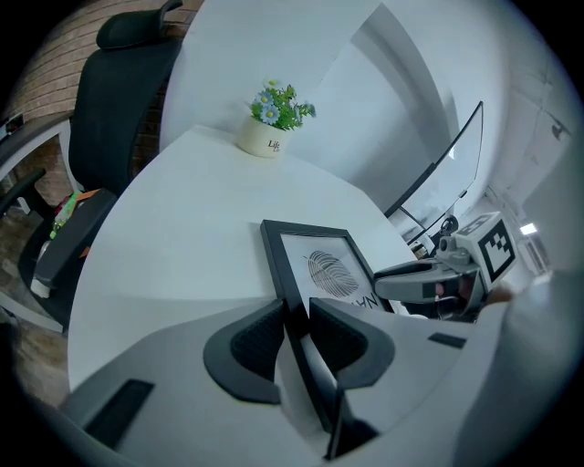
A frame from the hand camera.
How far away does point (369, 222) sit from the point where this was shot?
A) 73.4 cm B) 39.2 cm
B
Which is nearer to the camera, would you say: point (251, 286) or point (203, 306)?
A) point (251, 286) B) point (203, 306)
B
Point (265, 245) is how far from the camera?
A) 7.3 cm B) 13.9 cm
B
